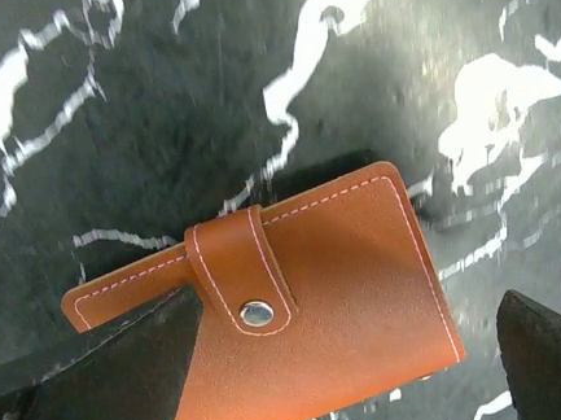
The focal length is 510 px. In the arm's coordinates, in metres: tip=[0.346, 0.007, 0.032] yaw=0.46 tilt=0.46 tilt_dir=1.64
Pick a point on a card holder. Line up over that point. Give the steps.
Card holder: pixel (323, 310)
Where the gripper would land: (344, 298)
Offset right in the image ~ -0.005 m
Offset up in the image ~ -0.004 m
Image right, in the arm's axes = (cos(yaw), sin(yaw)) = (cos(0.46), sin(0.46)) = (0.896, 0.444)
Image up, in the arm's axes = (-sin(yaw), cos(yaw)) = (-0.444, 0.896)
Move = offset right * image right + offset up * image up = -0.005 * (0.896, 0.444) + (-0.004) * (-0.444, 0.896) = (-0.003, -0.006) m
Target = tip + move = (0.346, 0.007) + (-0.003, -0.006) = (0.343, 0.001) m
Length of the move = sqrt((-0.003)**2 + (-0.006)**2) = 0.007 m
Lined up before the move (within 0.02 m)? 0.007 < 0.02, so yes
